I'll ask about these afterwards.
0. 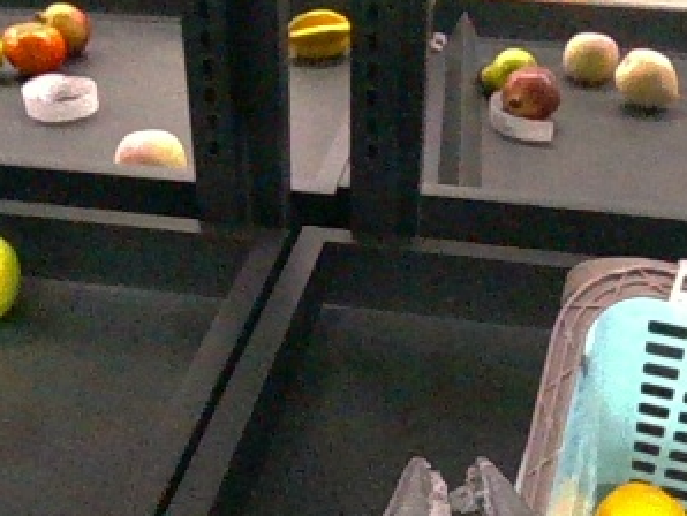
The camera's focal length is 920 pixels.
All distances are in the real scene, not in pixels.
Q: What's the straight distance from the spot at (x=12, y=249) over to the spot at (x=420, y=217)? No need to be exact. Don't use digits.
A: Sixteen inches
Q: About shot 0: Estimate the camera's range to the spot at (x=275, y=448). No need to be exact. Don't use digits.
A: Twenty-eight inches
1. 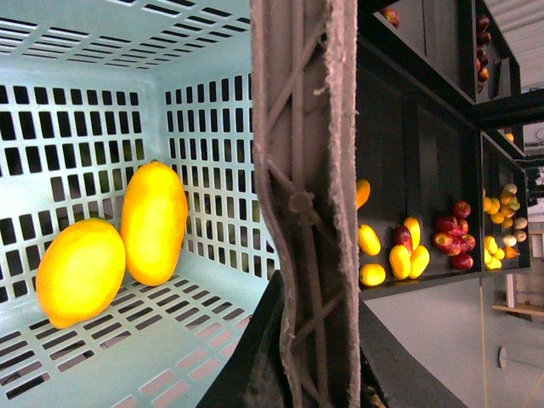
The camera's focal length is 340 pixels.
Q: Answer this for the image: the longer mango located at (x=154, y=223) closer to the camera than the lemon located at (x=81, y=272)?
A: No
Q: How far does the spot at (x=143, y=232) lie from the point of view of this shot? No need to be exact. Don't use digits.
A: Eleven inches
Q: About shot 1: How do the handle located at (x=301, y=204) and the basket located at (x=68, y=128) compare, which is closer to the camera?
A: The handle
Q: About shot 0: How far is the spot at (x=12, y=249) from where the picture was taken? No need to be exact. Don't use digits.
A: Thirty-five inches
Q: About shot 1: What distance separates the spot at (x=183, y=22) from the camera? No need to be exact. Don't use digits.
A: Eight inches
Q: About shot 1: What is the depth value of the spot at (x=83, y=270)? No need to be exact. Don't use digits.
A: Ten inches
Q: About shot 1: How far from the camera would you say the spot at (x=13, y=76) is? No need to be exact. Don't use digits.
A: Ten inches
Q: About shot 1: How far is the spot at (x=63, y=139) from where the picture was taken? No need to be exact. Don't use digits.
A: Eleven inches
